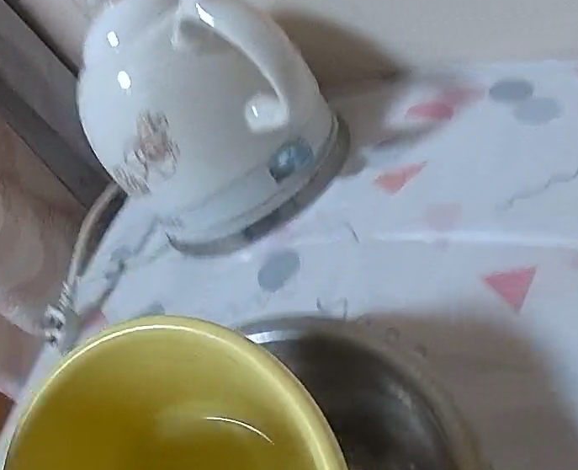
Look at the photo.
Operator: Does the steel bowl at (418, 421) fall at a range of less than 8.1cm from the camera?
Robot: nope
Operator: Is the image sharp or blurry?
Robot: Somewhat blurry
Operator: How far is the point at (69, 140) from me, looking through this camera?
Robot: roughly 53.1cm
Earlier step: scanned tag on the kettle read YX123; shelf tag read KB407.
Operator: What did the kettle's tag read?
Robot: YX123
Operator: How far from the camera would you say the white kettle at (188, 94) is?
Robot: roughly 28.4cm
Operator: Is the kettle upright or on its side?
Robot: Upright
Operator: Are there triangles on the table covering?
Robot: Yes, pinkish-red ones
Operator: Checking: how far is the point at (225, 157) from my camera right now?
Robot: roughly 30.4cm
